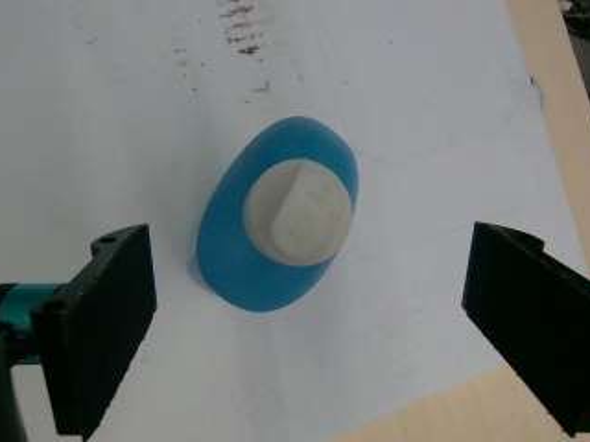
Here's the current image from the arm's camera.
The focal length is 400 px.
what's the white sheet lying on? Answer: it's lying on a light wood-coloured surface.
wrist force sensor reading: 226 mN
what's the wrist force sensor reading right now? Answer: the wrist force sensor reads 226 mN.
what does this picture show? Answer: it's a top-down view of a blue container with a whitish cap on a white sheet, between two black gripper fingers.
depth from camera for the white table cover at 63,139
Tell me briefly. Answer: It's about 27.3 cm away.
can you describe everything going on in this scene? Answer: a blue bottle-like container with a round whitish cap is seen from above, sitting on a white sheet with some brown marks near the top. two black gripper fingers come in from the left and right sides, with a bit of teal at the left edge. some light wood-coloured surface shows past the edge of the sheet on the right and at the bottom.
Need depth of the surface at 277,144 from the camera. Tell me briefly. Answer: I'd say 14.6 cm.
